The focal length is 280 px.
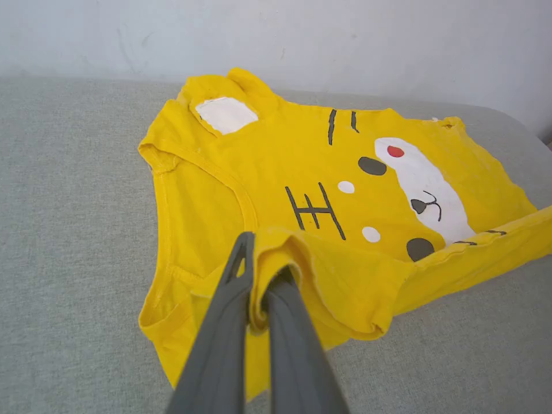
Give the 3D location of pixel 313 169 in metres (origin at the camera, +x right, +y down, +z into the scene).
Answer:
(0.040, -0.040, 0.306)

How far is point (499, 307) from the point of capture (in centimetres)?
27.8

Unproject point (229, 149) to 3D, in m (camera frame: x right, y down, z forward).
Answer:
(-0.049, -0.060, 0.294)

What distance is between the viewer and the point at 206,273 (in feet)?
0.70

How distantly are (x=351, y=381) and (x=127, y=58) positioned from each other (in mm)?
521

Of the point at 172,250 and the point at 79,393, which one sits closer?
the point at 79,393

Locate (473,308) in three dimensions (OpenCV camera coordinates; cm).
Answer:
(18.3, 9.4, 26.8)

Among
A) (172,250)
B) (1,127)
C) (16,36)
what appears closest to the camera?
(172,250)

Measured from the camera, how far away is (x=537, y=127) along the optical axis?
915 millimetres

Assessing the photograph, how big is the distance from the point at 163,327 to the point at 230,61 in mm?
451

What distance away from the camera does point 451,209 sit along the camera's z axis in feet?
1.06

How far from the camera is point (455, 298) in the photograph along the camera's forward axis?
26.7 centimetres

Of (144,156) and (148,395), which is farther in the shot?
(144,156)

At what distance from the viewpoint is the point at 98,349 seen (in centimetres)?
17.6

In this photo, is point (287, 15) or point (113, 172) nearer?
point (113, 172)

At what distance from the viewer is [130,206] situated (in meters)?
0.23

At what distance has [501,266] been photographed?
28.6 cm

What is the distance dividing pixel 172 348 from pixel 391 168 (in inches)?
11.48

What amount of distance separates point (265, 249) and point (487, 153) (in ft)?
1.54

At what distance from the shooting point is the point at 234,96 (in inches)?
13.98

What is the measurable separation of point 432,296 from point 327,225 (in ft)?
0.36

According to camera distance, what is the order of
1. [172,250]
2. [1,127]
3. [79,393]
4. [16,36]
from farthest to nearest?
1. [16,36]
2. [1,127]
3. [172,250]
4. [79,393]

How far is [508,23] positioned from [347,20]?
364 mm
